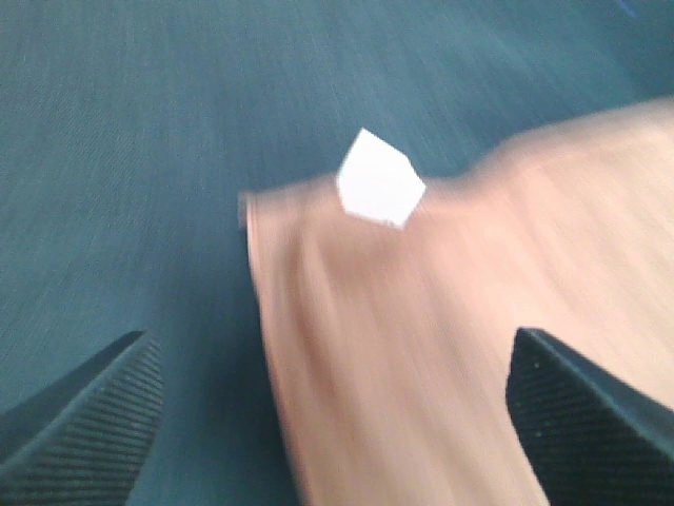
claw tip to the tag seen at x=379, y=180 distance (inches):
6.3
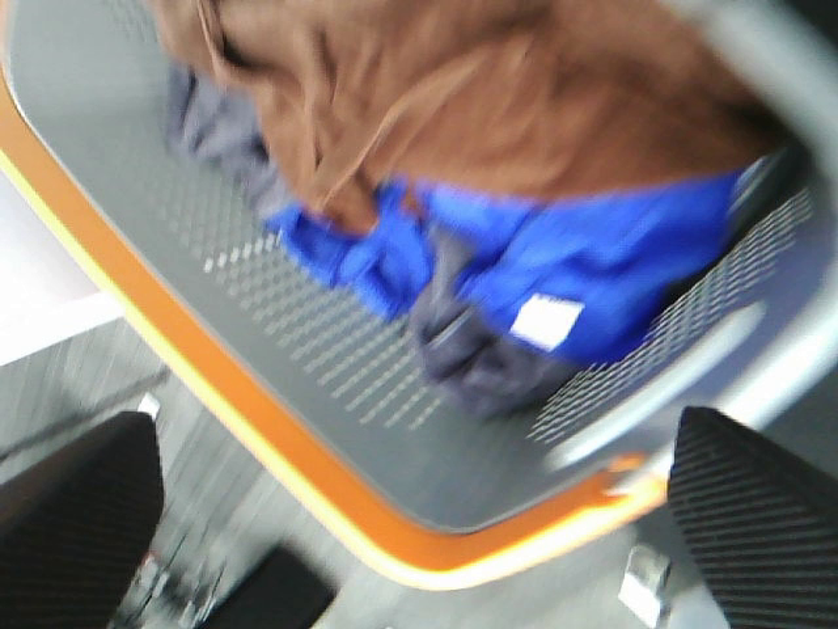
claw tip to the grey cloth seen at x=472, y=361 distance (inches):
10.7
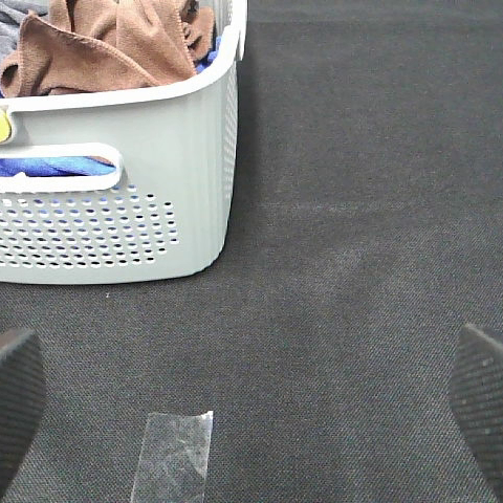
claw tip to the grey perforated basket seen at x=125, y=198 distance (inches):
8.9
